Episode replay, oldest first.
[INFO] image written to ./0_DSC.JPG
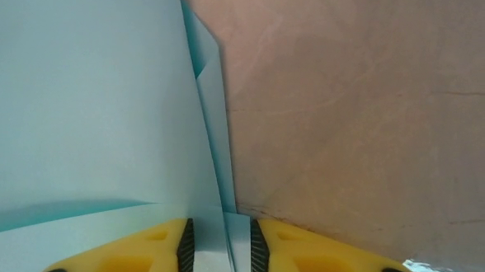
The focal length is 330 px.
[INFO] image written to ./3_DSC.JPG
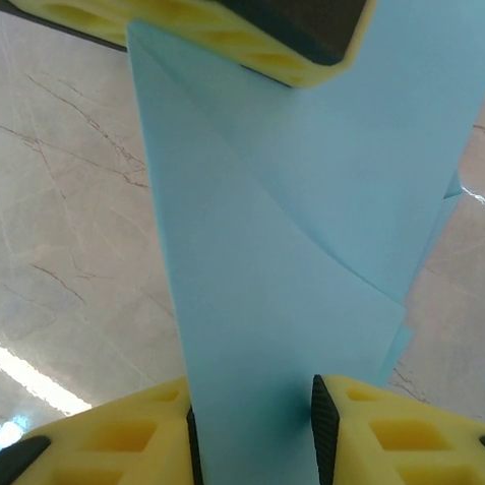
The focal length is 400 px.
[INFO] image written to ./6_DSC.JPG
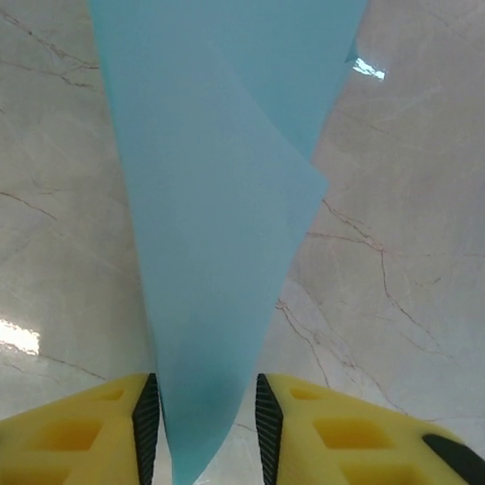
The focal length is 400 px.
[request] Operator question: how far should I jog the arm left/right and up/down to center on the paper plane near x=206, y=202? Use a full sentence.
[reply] The lateral and vertical move bringing the gripper in line with the paper plane near x=206, y=202 is 0.0cm left and 3.2cm up.
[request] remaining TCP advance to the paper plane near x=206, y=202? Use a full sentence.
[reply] The remaining forward travel before the fingers are even with the paper plane near x=206, y=202 is 4.1cm.
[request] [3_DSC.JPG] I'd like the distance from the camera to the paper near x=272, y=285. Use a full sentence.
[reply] The estimated depth of the paper near x=272, y=285 from the camera is 11.3cm.
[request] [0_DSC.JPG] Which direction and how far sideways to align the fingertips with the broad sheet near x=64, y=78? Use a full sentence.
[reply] Relative to the jaws, the side-to-side position of the broad sheet near x=64, y=78 is 4.3cm left.
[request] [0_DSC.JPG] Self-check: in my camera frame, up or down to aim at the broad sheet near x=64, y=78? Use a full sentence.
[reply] Judging by the wrist camera, the tool tip reaches alignment with the broad sheet near x=64, y=78 by moving up.
